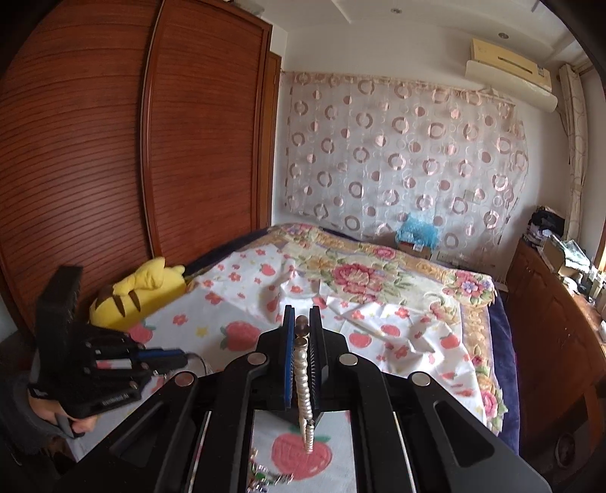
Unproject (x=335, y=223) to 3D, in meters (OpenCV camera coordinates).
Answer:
(0.324, -0.310, 2.240)

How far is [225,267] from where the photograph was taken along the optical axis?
3.208 ft

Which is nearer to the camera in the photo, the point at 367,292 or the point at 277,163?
the point at 367,292

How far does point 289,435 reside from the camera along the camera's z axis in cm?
25.2

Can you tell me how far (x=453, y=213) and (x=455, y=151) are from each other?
0.528 m

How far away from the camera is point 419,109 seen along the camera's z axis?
1.457m

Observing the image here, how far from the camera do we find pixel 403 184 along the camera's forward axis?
1801 millimetres

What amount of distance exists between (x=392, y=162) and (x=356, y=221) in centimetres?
65.0

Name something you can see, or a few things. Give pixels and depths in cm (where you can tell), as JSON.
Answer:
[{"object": "bead necklace", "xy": [303, 364]}, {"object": "wooden wardrobe", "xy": [114, 152], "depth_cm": 59.2}]

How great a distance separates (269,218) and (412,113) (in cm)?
176.6

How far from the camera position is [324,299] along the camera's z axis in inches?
37.54

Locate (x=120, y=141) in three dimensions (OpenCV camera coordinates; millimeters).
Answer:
(-682, -429, 598)

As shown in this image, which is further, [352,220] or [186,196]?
[352,220]

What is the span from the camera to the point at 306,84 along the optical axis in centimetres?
179.5

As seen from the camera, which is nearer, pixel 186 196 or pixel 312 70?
pixel 186 196

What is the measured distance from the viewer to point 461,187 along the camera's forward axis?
1542 millimetres

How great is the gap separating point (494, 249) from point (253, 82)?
221.0cm

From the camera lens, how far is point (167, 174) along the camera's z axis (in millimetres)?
818
